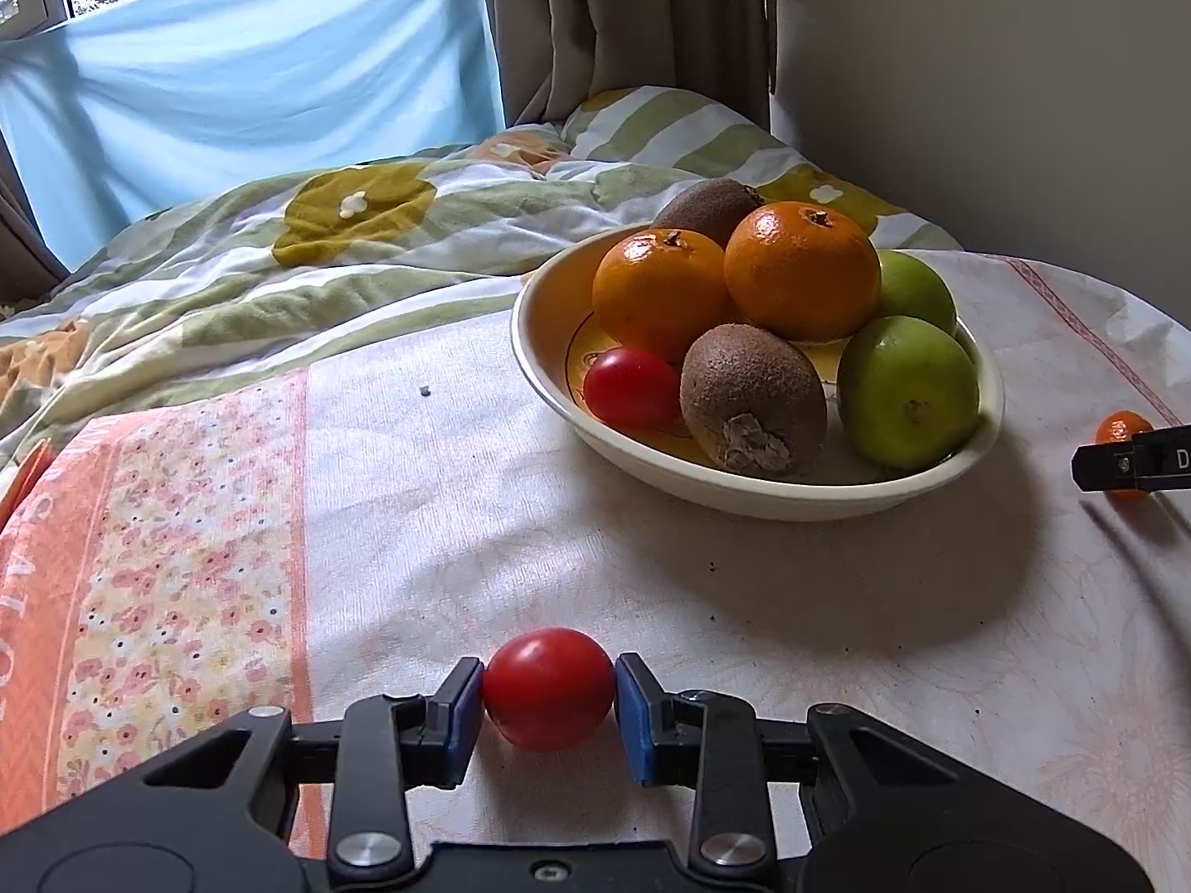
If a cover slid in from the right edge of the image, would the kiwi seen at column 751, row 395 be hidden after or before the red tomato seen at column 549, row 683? Before
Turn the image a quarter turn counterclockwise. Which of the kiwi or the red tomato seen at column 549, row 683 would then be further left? The kiwi
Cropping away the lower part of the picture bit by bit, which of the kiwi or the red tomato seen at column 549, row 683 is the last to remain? The kiwi
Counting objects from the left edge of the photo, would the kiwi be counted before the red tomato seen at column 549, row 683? No
